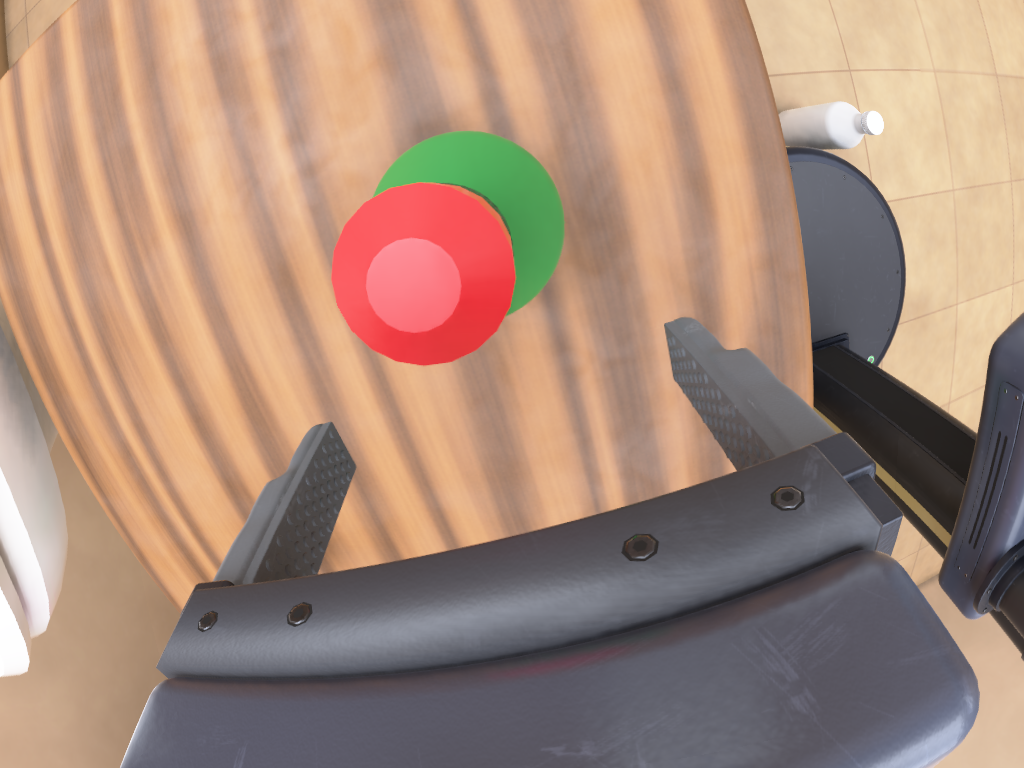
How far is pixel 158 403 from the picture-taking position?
0.958 feet

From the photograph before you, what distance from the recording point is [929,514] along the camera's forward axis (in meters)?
0.474

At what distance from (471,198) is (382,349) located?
0.032 meters

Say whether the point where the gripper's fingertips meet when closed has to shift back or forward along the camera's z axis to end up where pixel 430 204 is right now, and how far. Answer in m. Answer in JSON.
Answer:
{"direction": "back", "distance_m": 0.078}

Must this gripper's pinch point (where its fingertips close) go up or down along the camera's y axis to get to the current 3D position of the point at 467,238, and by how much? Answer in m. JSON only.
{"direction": "up", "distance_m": 0.029}

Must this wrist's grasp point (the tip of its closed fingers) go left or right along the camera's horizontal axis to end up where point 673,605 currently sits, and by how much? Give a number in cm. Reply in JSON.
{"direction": "right", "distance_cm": 2.2}

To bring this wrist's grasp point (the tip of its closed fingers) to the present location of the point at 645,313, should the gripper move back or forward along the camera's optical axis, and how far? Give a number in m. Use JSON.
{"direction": "forward", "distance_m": 0.118}

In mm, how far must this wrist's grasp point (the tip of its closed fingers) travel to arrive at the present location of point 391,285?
82

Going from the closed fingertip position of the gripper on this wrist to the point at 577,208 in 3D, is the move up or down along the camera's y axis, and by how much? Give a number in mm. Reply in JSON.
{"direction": "up", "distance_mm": 99}

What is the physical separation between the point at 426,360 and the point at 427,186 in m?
0.032

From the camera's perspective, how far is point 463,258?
7.8cm

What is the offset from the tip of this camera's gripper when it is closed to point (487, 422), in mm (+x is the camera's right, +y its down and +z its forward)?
(-11, 18, 143)

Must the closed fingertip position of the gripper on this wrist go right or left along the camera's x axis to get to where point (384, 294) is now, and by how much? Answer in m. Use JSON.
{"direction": "left", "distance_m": 0.017}

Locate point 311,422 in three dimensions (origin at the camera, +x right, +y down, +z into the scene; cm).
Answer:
(-12.8, 2.5, 29.8)

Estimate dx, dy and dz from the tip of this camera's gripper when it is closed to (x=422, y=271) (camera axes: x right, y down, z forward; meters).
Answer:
(-0.011, -0.023, -0.078)

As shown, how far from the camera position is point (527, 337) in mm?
279

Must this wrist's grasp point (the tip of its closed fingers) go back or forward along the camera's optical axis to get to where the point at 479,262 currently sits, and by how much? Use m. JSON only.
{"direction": "back", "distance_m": 0.076}

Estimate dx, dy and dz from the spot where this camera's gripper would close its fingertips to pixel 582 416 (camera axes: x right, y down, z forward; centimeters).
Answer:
(4.7, 1.5, 14.3)

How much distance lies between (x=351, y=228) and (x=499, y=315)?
31 millimetres

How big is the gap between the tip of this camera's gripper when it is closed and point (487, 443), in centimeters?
15.3
